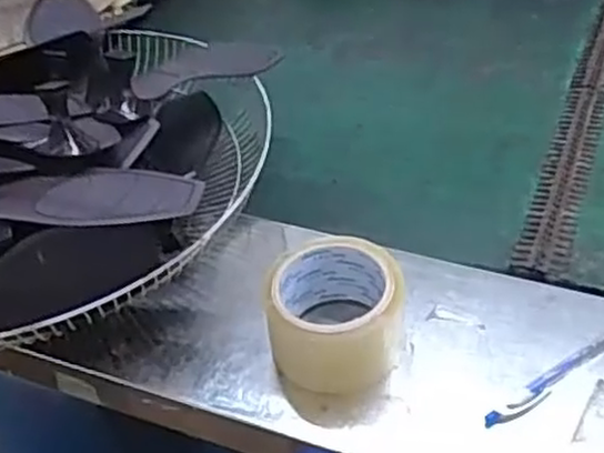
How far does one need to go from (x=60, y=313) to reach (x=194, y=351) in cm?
11.1

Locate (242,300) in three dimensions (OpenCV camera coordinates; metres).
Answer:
(-0.049, 0.061, 0.657)

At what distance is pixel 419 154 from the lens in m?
0.819

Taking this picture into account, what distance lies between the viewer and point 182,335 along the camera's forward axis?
63.7 centimetres

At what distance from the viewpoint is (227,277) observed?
67.5 centimetres

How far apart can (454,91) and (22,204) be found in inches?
20.40

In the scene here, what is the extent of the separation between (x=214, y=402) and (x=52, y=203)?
7.13 inches

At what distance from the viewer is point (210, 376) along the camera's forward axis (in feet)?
1.949

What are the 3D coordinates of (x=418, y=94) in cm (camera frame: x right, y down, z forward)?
(13.3, -15.1, 90.4)

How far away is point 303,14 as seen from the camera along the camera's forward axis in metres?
1.084

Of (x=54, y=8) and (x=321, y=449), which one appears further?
(x=54, y=8)

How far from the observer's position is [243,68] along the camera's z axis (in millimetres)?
749

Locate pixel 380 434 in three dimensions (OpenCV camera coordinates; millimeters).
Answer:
(54, 143, 542)

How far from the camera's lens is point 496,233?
2.323 ft

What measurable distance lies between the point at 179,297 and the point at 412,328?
191mm

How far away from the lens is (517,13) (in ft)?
3.295

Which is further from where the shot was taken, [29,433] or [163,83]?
[29,433]

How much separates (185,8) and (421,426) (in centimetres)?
73.9

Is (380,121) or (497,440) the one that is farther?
(380,121)

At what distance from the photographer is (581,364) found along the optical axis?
55.9cm

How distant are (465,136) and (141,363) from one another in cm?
41.8

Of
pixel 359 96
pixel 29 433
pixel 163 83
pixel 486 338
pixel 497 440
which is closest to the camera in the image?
pixel 497 440

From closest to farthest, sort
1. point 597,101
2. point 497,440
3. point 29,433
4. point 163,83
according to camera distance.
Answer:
point 497,440, point 163,83, point 597,101, point 29,433
